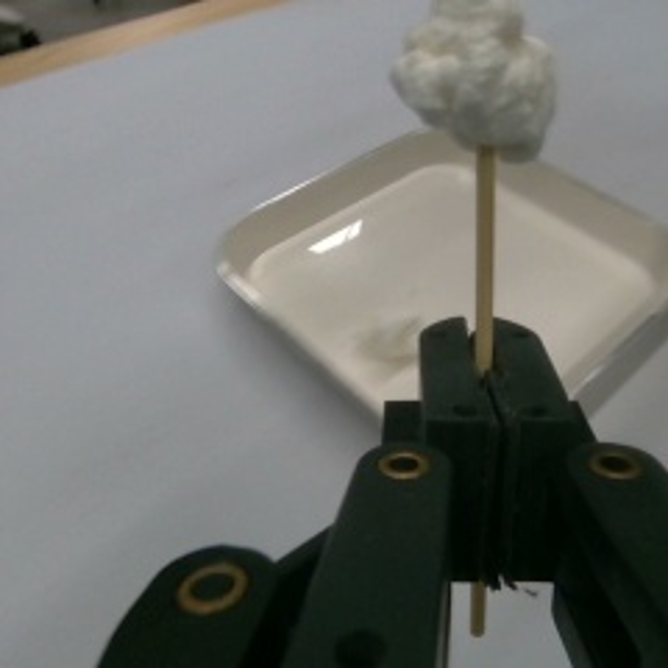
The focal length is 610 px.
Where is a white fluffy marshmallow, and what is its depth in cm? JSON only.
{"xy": [474, 70], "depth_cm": 8.6}
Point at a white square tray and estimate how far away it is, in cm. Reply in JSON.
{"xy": [349, 254], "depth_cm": 26.2}
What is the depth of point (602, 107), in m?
0.358
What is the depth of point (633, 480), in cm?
6.9
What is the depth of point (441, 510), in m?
0.064
